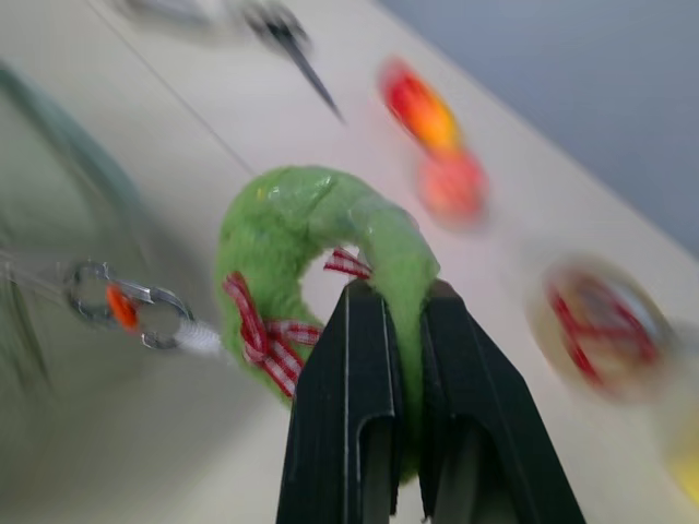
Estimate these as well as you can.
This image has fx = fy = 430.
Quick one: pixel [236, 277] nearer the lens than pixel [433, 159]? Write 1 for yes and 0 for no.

1

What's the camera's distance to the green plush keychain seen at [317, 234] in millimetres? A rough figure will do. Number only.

116

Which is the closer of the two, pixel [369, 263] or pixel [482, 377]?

pixel [482, 377]

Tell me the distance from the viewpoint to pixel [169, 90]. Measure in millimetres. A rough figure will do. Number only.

398

